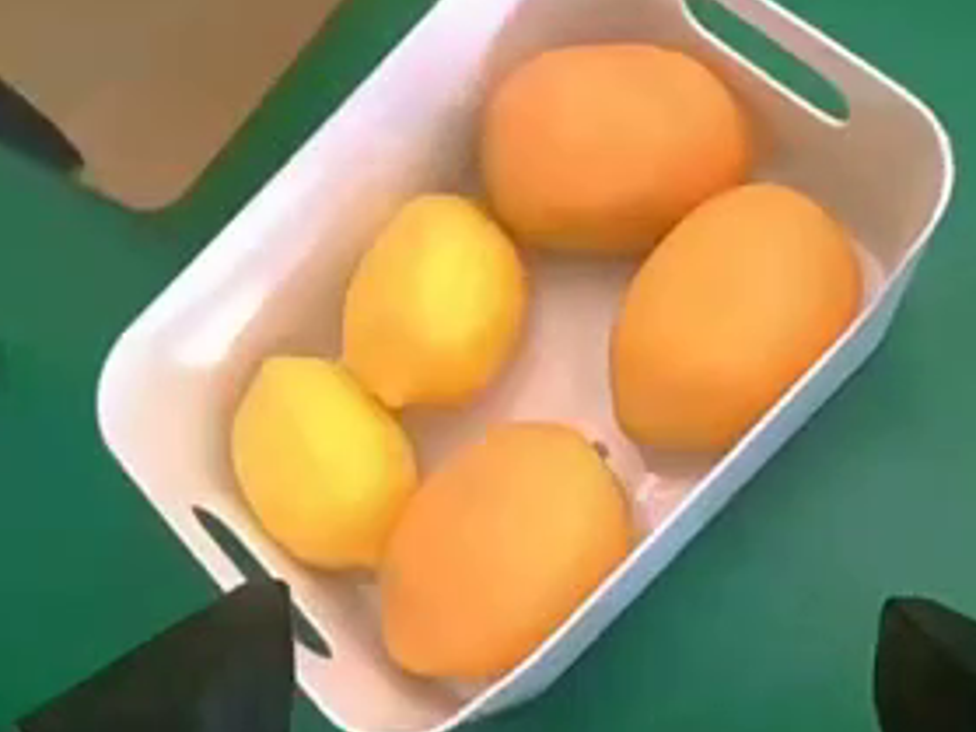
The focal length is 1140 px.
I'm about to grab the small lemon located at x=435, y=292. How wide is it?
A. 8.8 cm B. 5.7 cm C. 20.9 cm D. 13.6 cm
B. 5.7 cm
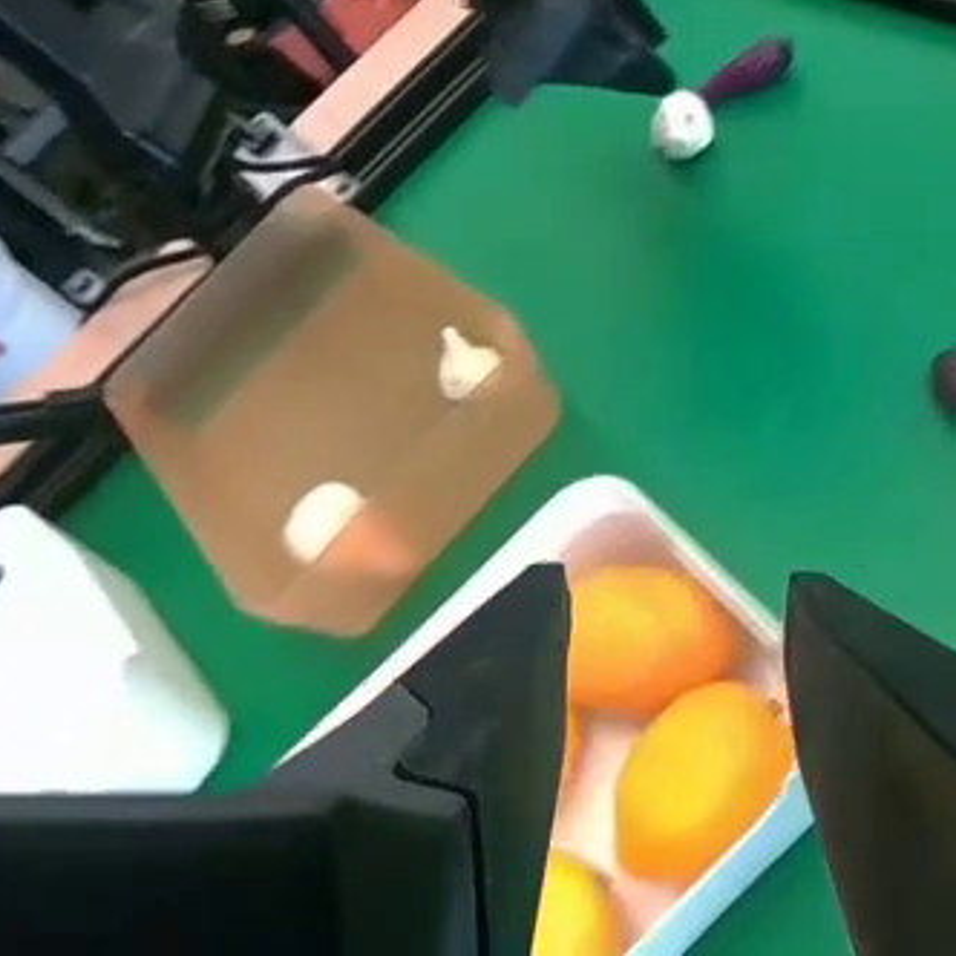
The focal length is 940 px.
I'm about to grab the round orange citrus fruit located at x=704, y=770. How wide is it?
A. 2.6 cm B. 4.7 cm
B. 4.7 cm
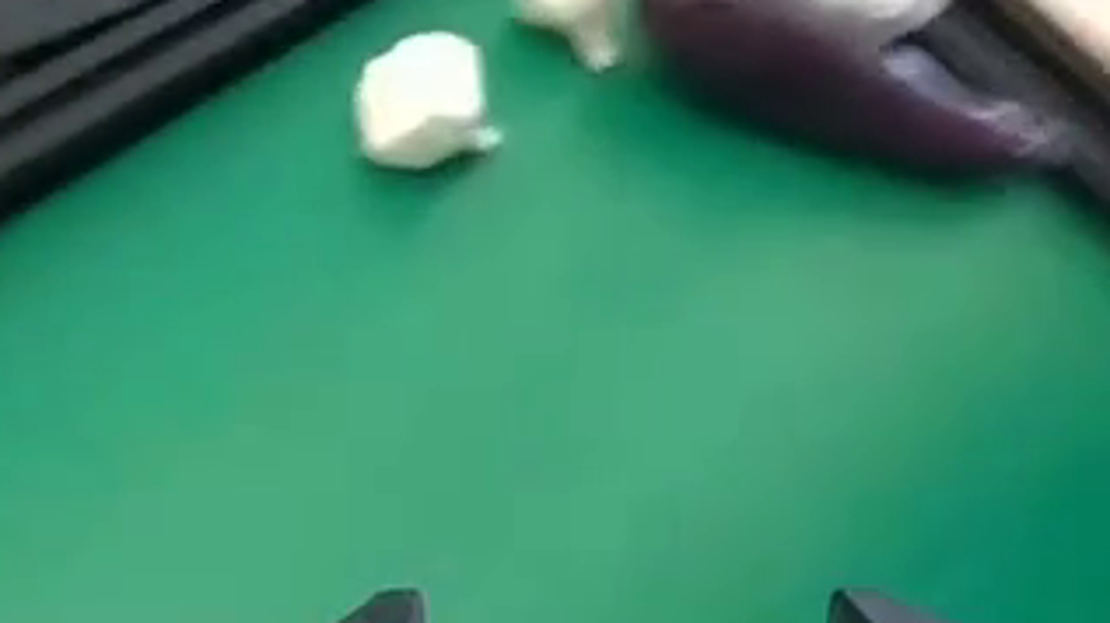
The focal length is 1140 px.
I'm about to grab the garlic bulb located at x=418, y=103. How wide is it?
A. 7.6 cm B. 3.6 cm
B. 3.6 cm
